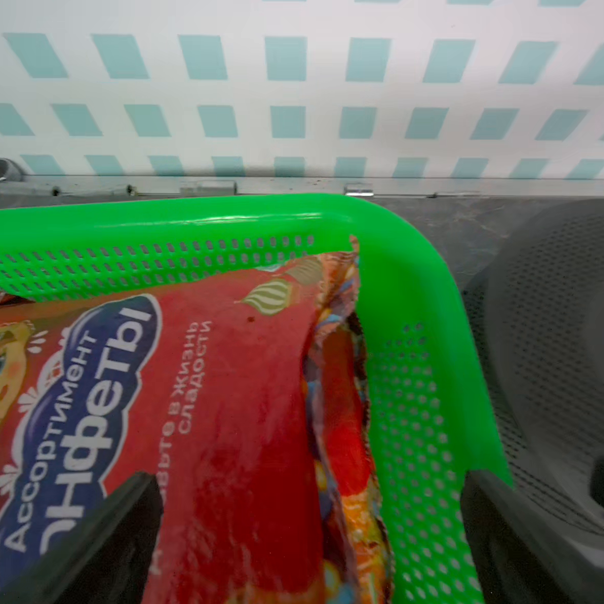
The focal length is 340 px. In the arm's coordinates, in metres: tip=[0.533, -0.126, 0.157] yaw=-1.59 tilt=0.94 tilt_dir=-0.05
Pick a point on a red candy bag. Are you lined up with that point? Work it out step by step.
Red candy bag: at (174, 381)
Spot straight below the gripper: (302, 493)
Gap right in the image ≈ -0.048 m
Gap up in the image ≈ 0.035 m
Image right, in the arm's axes = (cos(yaw), sin(yaw)) = (cos(-1.59), sin(-1.59)) = (-0.019, -1.000)
Image up, in the arm's axes = (-sin(yaw), cos(yaw)) = (1.000, -0.019)
Move = gap right × image right + gap up × image up = -0.048 × (-0.019, -1.000) + 0.035 × (1.000, -0.019) = (0.036, 0.047) m
Target = tip + move = (0.533, -0.126) + (0.036, 0.047) = (0.569, -0.079) m
Length of the move = √(0.036² + 0.047²) = 0.059 m
Lined up (within 0.02 m)? 0.059 ≥ 0.02, so no
